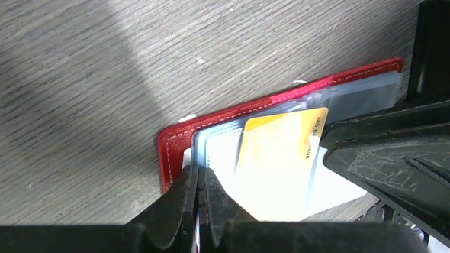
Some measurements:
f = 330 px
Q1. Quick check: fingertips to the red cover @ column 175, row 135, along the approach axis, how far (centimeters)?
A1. 0.6 cm

